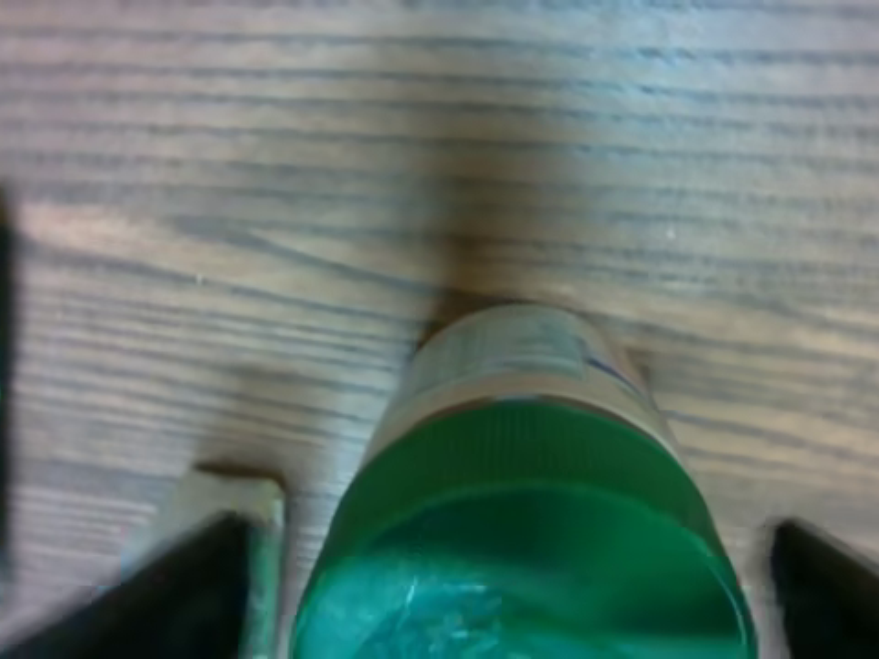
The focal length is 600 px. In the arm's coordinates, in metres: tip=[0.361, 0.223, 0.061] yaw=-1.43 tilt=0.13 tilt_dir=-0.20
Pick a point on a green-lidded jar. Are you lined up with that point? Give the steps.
Green-lidded jar: pixel (520, 546)
Spot straight below the gripper: (524, 544)
Offset right in the image ≈ -0.002 m
Offset up in the image ≈ 0.014 m
Image right, in the arm's axes = (cos(yaw), sin(yaw)) = (cos(-1.43), sin(-1.43)) = (0.140, -0.990)
Image up, in the arm's axes = (-sin(yaw), cos(yaw)) = (0.990, 0.140)
Move = offset right * image right + offset up * image up = -0.002 * (0.140, -0.990) + 0.014 * (0.990, 0.140) = (0.014, 0.004) m
New position = tip + move = (0.361, 0.223) + (0.014, 0.004) = (0.375, 0.227) m
Length of the move = sqrt(0.014^2 + 0.004^2) = 0.015 m
Lined up (within 0.02 m)? 0.015 < 0.02, so yes
